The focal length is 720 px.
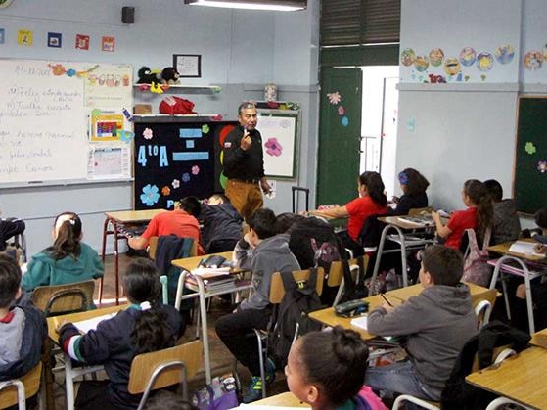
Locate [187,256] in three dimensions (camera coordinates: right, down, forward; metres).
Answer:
(-0.62, 0.37, 5.14)

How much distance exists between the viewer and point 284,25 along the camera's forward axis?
880 centimetres

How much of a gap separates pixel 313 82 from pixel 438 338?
5.69 meters

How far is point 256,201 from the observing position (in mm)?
6937

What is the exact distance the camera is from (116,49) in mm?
7518

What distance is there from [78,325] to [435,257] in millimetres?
1691

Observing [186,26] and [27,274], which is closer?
[27,274]

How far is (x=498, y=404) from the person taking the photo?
2.78 meters

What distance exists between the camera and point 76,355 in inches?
118

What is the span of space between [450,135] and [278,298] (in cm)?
367

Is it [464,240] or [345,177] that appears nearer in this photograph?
[464,240]

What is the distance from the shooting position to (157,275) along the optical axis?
3.21m

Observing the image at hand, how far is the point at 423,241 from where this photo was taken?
20.8 ft

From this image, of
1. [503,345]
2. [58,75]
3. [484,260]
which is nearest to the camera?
[503,345]

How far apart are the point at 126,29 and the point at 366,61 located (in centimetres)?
264

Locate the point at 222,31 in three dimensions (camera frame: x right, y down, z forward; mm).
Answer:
(-597, -2030, 8425)

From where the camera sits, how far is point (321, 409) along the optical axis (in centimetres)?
205

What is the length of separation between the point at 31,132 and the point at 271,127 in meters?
2.92

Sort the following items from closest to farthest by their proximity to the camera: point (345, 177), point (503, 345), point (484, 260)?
point (503, 345) < point (484, 260) < point (345, 177)

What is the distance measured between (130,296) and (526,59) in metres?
4.69

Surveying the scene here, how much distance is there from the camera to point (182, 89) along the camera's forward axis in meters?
8.14

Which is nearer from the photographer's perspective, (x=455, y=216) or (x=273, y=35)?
(x=455, y=216)

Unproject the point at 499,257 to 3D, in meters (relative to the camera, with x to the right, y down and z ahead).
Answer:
(1.72, 0.40, 5.63)
